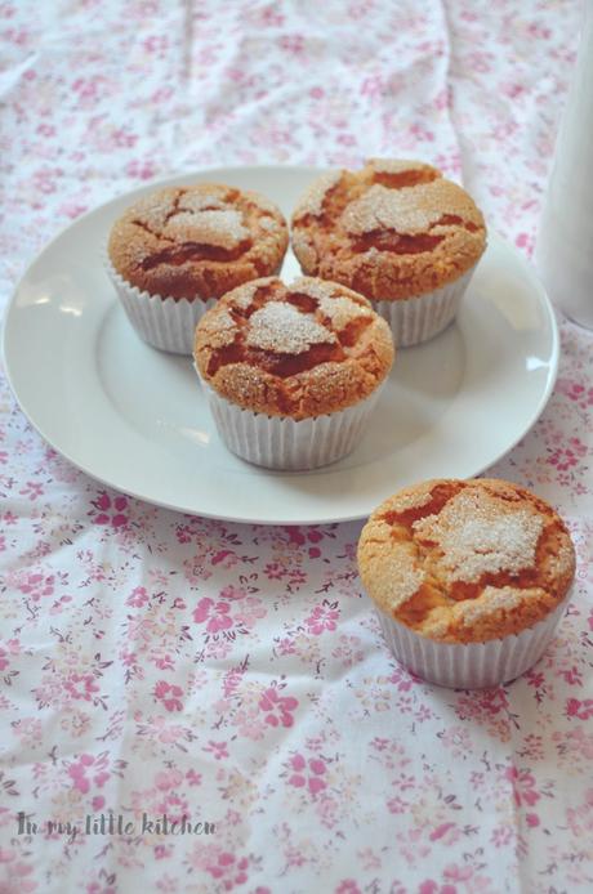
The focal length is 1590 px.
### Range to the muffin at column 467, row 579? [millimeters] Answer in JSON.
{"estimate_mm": 515}

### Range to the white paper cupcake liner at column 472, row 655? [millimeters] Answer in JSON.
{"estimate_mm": 514}

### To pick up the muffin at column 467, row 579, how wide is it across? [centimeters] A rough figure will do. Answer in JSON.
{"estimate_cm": 7}

